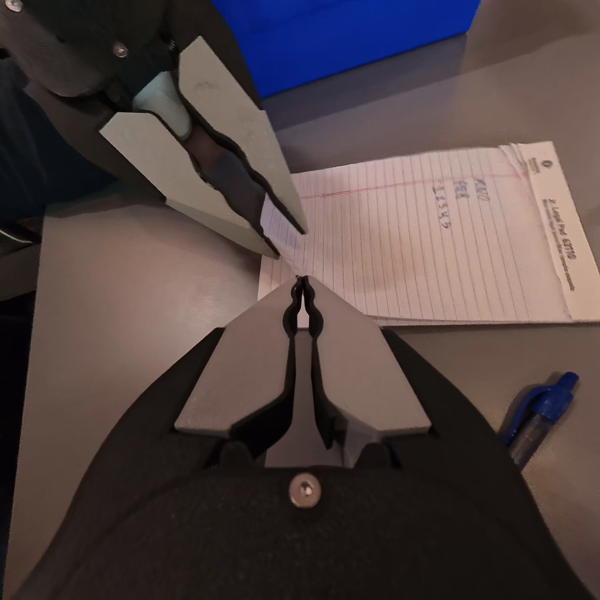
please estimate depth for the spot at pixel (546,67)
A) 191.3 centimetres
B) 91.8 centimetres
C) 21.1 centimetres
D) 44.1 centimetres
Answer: C
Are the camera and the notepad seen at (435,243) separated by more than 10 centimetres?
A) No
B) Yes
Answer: B
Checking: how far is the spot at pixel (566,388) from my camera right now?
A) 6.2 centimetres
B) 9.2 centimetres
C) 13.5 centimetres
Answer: C
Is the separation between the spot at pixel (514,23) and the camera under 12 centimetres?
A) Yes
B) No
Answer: B
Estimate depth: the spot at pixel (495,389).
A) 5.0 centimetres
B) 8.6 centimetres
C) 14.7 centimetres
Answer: C
